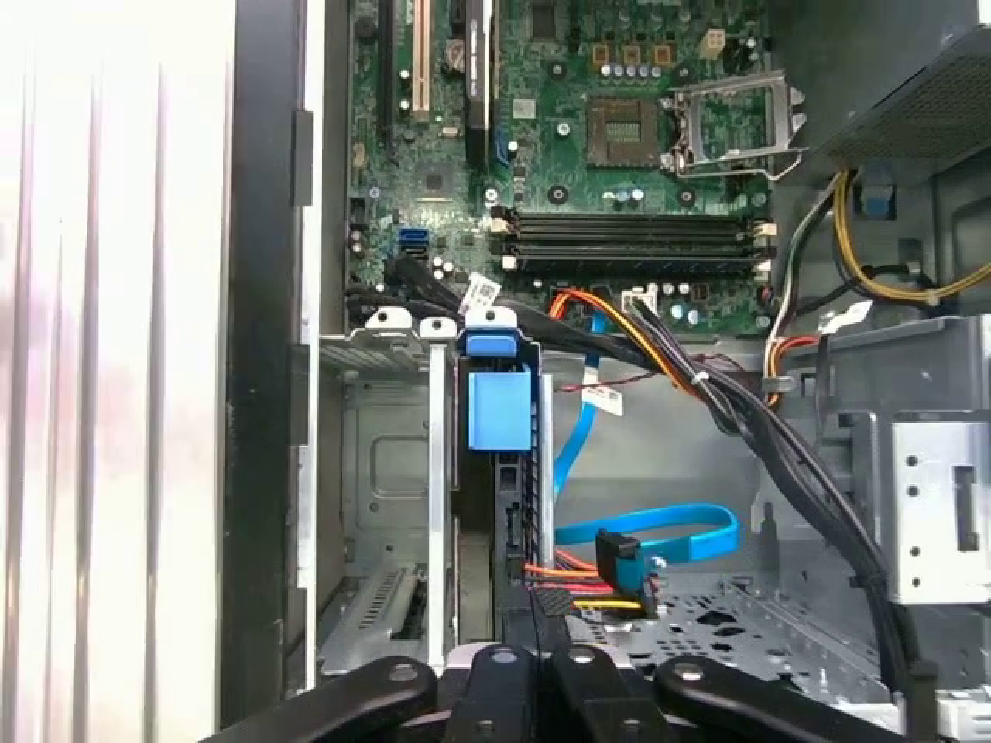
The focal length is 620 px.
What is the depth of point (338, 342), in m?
0.22
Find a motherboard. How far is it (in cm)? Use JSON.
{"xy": [531, 135], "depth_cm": 35.5}
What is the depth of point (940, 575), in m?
0.20
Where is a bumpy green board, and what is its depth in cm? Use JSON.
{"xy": [421, 184], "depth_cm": 35.0}
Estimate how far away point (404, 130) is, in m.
0.35
